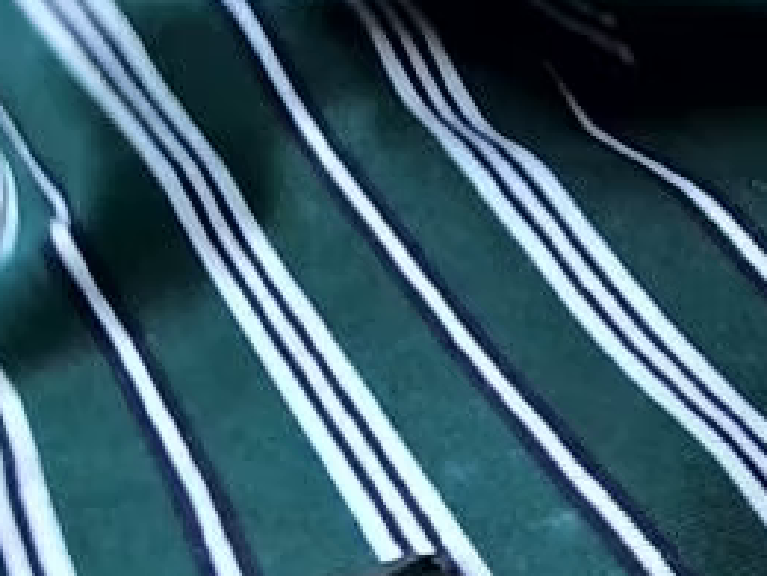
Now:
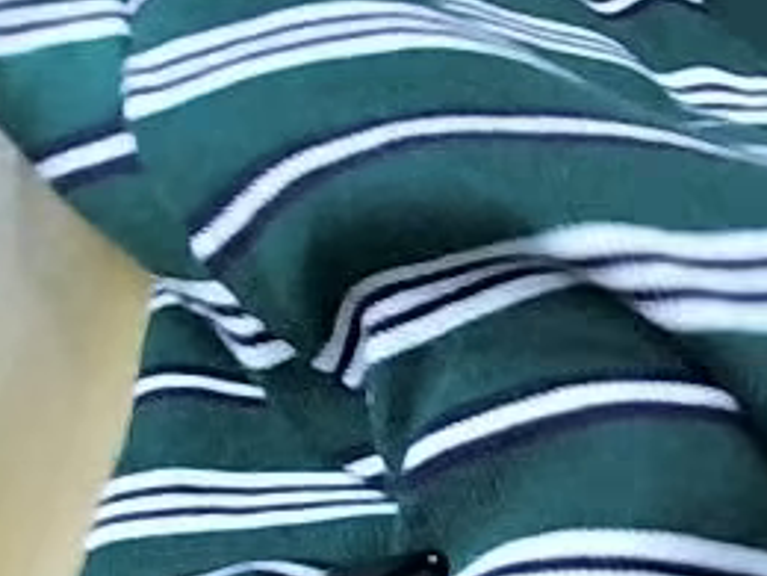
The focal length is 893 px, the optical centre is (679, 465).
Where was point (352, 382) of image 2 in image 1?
moved
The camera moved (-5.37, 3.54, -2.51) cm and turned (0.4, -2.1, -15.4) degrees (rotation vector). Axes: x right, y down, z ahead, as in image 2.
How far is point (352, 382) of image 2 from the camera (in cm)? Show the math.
Same point in image 1: it moved, so can't triangulate
Depth ≈ 10.3 cm
